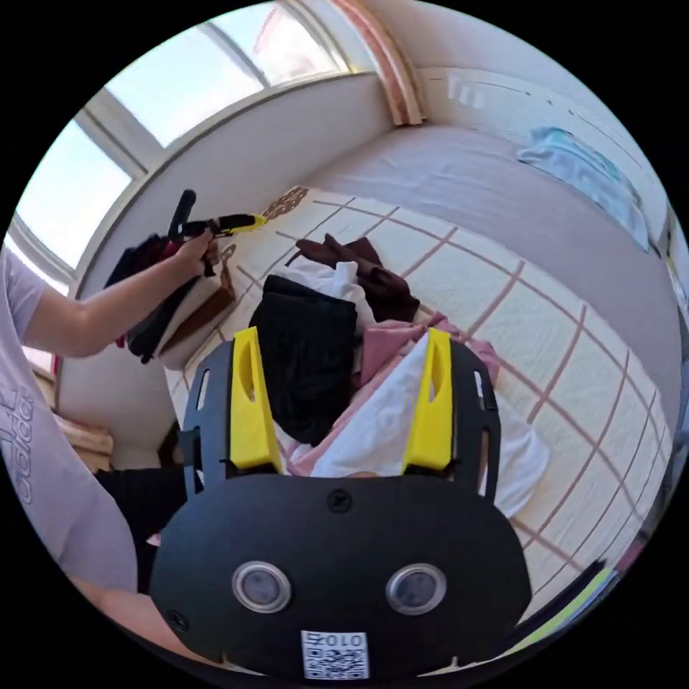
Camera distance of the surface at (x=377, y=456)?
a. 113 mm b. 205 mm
b

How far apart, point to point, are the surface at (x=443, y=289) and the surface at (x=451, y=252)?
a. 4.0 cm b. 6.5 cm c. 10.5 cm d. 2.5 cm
c

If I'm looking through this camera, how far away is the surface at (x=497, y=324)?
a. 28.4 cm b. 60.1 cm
a

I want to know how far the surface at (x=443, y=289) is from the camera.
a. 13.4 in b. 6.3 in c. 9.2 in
a

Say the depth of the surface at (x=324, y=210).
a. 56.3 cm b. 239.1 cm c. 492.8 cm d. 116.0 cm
a

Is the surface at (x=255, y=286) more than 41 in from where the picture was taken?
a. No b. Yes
a

